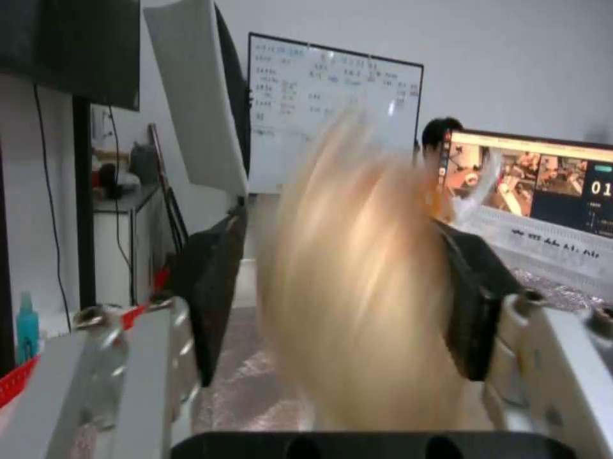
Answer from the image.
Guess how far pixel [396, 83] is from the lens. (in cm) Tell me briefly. The camera is separated from pixel [396, 83] by 290.5 cm.
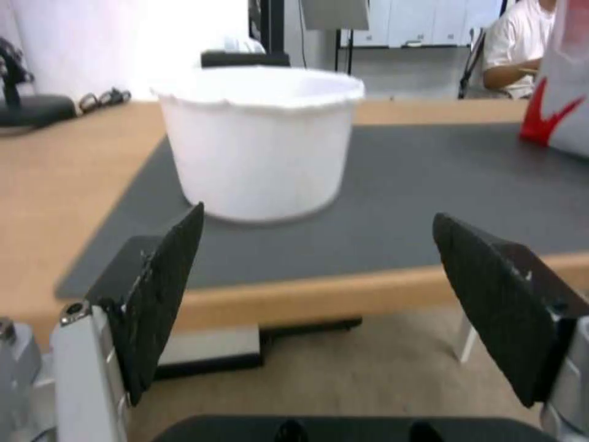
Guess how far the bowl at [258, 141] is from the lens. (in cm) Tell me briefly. The camera is separated from the bowl at [258, 141] by 27.1 cm.
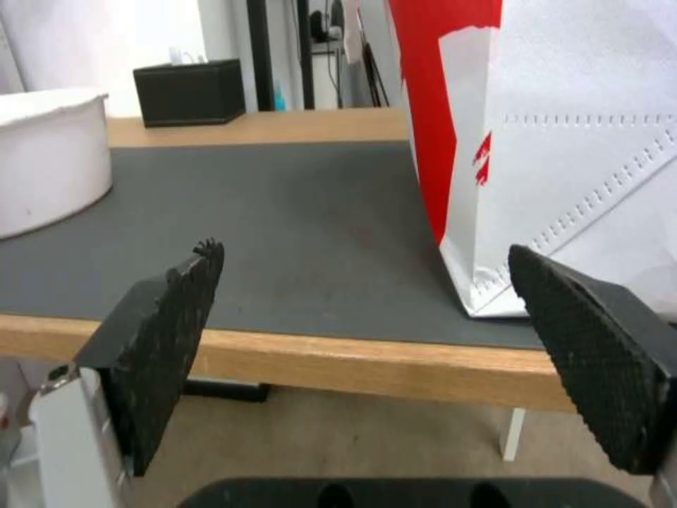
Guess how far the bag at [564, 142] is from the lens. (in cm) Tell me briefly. The camera is separated from the bag at [564, 142] by 20.1 cm.
